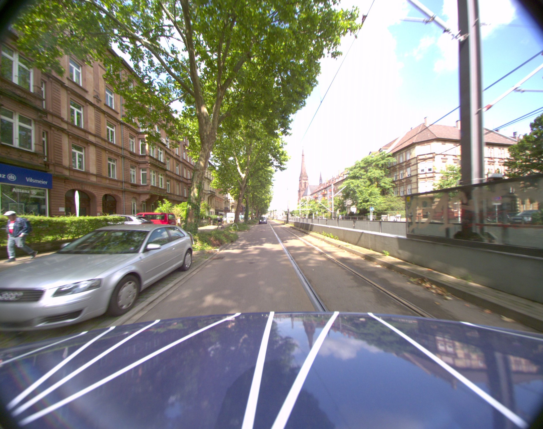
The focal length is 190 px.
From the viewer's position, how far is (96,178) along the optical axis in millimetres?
17885

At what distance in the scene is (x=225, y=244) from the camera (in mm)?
11060

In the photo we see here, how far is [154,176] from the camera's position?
25.5m

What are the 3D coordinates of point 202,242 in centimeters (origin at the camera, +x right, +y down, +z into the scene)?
(-333, 122, 902)

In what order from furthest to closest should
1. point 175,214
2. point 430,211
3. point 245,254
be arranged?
point 175,214, point 245,254, point 430,211

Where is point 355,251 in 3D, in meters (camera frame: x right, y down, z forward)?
(3.38, 1.42, 7.75)

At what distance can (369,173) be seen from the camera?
149 feet

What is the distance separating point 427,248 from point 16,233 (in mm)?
12670

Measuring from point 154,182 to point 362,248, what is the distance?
2708 cm

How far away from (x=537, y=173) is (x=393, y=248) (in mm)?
44591

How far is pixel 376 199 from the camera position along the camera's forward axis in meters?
37.4

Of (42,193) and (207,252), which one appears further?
(42,193)

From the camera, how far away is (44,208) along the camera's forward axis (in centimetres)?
1248

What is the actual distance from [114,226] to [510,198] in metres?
16.3

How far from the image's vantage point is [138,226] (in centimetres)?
1371

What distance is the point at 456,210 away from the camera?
386cm

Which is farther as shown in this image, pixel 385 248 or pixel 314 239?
pixel 314 239

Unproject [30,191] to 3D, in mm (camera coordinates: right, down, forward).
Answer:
(-15848, -1649, 12465)

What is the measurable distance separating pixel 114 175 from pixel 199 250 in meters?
19.0

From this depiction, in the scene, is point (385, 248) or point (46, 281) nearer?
point (46, 281)

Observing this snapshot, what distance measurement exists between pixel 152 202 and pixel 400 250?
2841cm

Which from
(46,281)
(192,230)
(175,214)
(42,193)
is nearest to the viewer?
(46,281)

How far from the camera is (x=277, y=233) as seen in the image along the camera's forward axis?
62.2 feet
